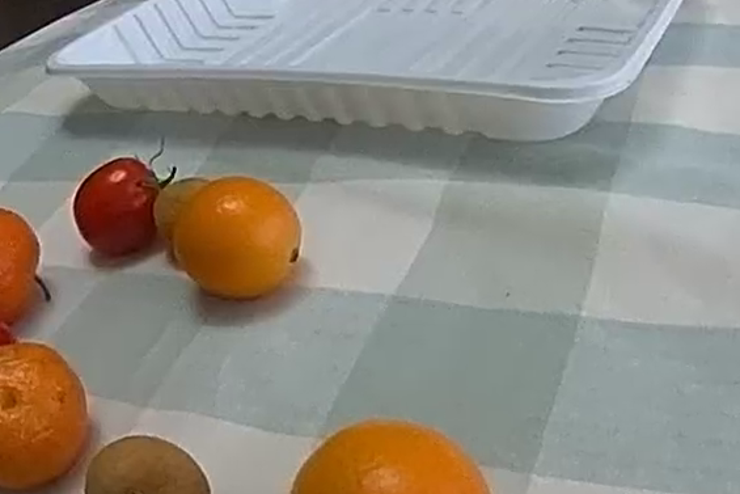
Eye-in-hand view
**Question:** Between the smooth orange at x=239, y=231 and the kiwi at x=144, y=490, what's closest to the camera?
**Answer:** kiwi

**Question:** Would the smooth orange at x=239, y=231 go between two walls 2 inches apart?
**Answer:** yes

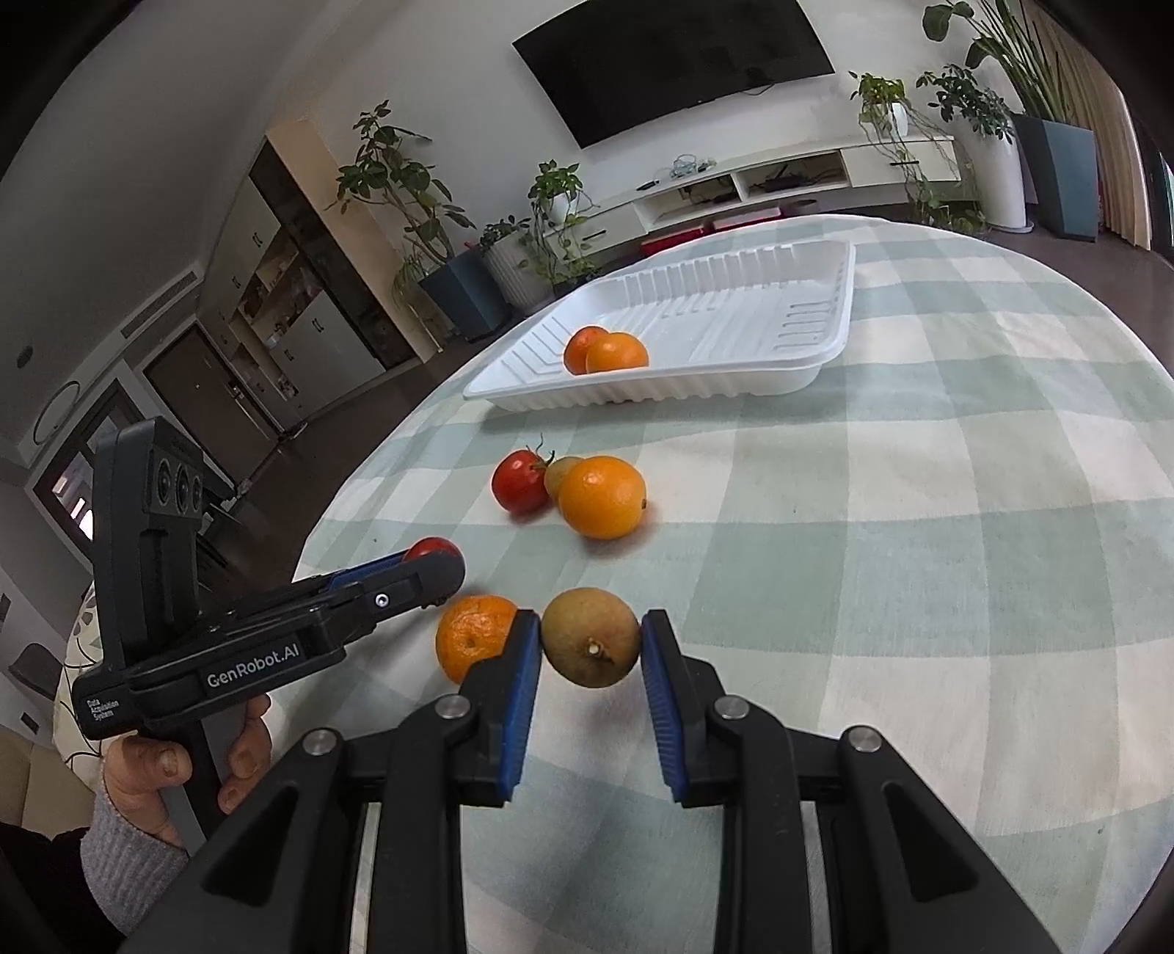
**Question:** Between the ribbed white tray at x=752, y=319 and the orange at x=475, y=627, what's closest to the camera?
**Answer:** orange

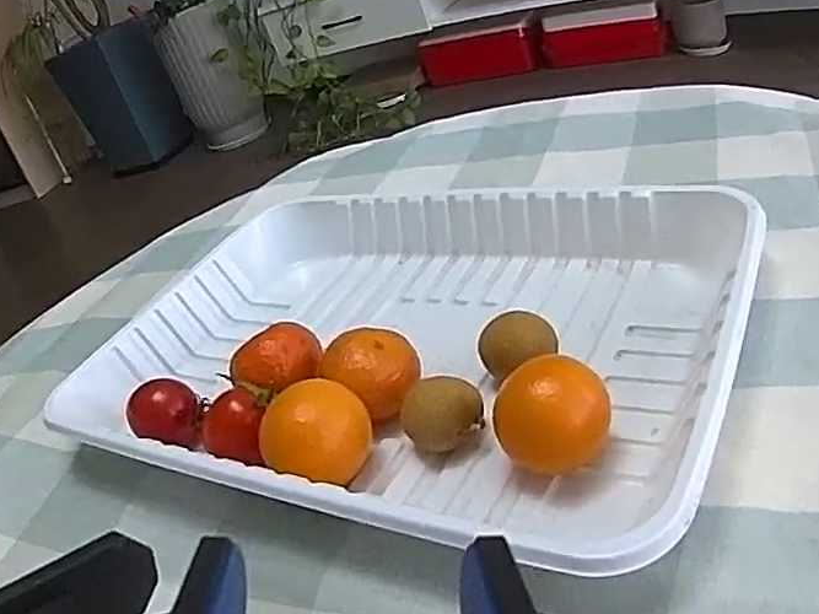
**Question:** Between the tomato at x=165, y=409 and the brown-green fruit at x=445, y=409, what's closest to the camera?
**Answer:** brown-green fruit

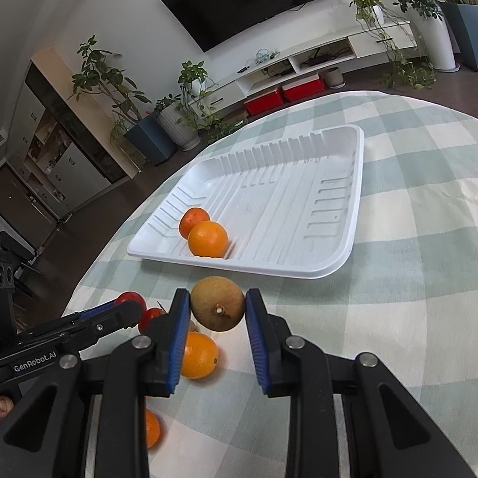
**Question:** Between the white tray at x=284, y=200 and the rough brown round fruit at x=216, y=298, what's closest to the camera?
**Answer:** rough brown round fruit

